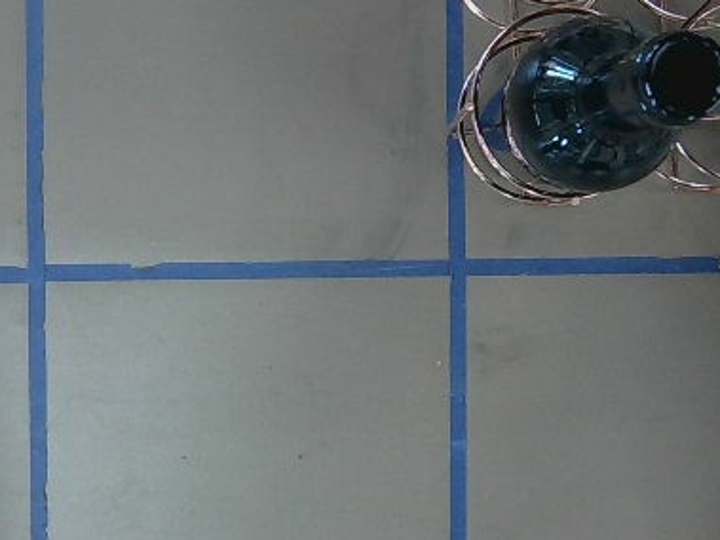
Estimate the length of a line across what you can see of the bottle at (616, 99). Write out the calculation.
Physical size ≈ 6.8 cm
Edge pixels: (545, 32), (670, 150)
Apparent size = sqrt((670 - 545)^2 + (150 - 32)^2) = 172 px
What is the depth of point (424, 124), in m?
0.513
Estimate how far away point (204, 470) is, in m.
0.514
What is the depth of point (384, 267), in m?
0.514
